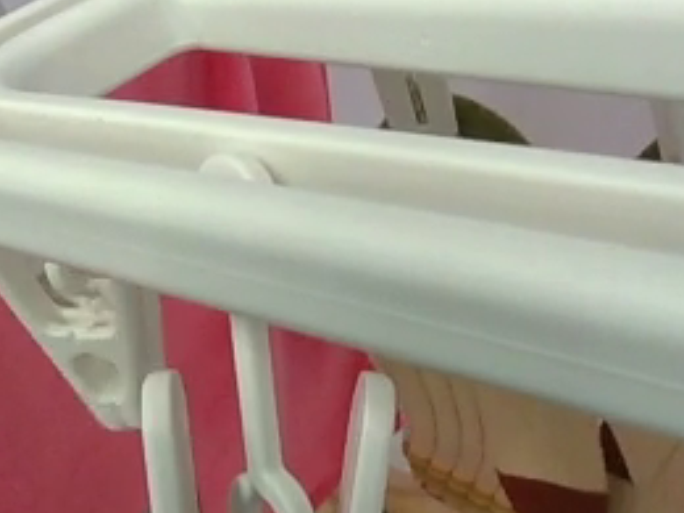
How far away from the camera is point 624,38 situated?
0.130 meters

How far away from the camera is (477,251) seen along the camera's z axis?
91mm

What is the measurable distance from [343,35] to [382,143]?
49mm

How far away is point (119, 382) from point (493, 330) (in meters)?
0.064

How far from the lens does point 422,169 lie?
105mm

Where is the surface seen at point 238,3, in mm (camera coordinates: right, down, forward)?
(-16, -38, 160)

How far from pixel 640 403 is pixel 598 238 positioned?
0.016 meters

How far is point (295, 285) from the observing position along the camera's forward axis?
0.101m

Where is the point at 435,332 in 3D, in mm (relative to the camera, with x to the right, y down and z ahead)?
(8, 7, 95)

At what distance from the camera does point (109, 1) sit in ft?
0.523

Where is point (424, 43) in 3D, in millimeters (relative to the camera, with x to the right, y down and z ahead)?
(11, -29, 146)

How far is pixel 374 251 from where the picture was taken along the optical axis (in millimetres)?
95

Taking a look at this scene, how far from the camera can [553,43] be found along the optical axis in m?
0.136

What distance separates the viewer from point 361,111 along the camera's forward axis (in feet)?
1.924

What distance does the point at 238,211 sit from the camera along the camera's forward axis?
0.336ft
